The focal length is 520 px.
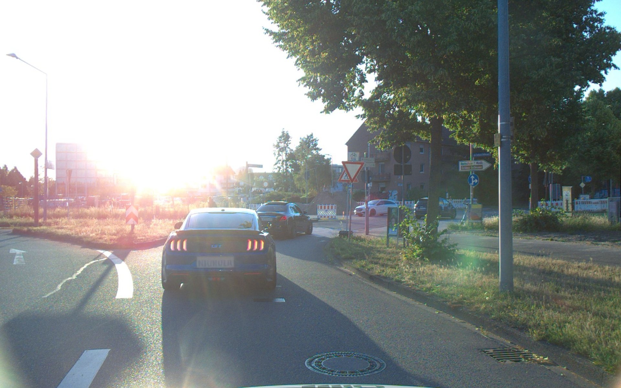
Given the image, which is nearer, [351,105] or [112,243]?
[351,105]

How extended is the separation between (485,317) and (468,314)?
366mm

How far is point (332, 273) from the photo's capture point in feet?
36.8

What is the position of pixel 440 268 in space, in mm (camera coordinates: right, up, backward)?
(2650, -1567, -11064)

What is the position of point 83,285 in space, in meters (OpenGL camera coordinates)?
(-4.20, -1.63, -9.46)

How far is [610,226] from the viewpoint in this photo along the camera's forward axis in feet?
70.3

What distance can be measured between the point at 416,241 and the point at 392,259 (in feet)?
2.85

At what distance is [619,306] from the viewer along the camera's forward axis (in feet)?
22.6

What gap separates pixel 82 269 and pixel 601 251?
42.6 feet

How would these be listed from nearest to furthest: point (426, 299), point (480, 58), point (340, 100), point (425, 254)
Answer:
point (426, 299) → point (480, 58) → point (425, 254) → point (340, 100)

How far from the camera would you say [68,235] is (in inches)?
838

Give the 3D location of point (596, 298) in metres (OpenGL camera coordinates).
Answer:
(4.00, -1.47, -7.44)

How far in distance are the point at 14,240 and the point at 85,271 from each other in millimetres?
12328

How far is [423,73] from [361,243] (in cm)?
837

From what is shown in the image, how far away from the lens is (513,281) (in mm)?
8002

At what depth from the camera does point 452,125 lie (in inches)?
654

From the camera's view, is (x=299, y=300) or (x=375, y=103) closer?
(x=299, y=300)

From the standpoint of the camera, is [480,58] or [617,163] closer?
[480,58]

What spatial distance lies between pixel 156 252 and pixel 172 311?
29.7 ft

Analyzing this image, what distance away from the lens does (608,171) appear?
54403 millimetres

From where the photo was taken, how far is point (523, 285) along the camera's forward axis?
8778 millimetres

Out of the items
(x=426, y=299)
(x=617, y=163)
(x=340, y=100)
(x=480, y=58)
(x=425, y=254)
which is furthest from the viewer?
(x=617, y=163)

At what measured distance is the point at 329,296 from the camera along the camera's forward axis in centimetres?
842
